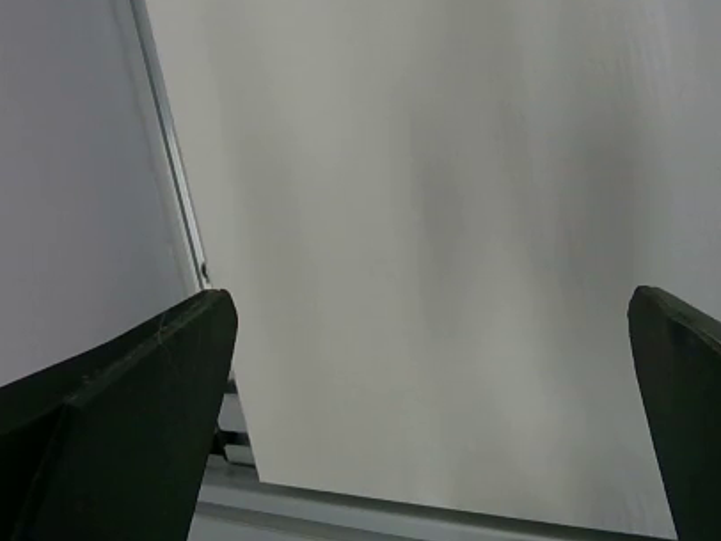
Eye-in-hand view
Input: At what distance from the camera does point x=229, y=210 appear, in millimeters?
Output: ~312 mm.
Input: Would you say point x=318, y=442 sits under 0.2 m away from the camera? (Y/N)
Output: N.
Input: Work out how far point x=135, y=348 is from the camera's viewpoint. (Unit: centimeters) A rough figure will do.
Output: ~11 cm.
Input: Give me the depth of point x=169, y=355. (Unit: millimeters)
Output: ~119 mm.
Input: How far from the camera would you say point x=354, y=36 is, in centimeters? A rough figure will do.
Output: ~25 cm.
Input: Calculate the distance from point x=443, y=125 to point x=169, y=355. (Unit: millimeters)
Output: ~150 mm.
